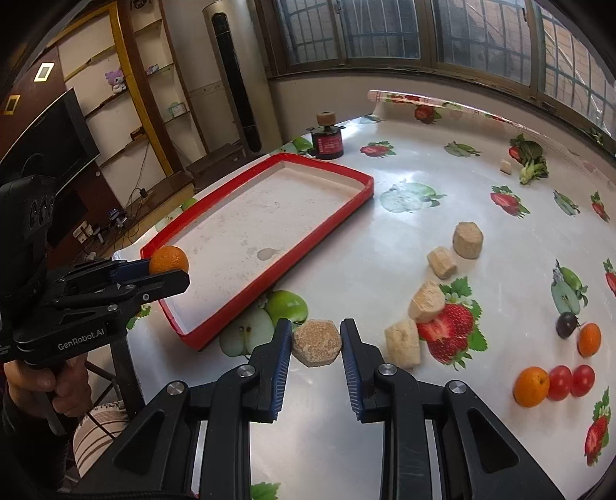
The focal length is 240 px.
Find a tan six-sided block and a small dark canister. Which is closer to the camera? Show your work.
Tan six-sided block: at (316, 342), depth ≈ 11.2 cm
Small dark canister: at (327, 144), depth ≈ 39.8 cm
Comparison: 11.2 < 39.8
Answer: tan six-sided block
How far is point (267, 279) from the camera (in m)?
0.23
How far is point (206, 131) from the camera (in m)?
1.74
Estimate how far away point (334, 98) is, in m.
1.43
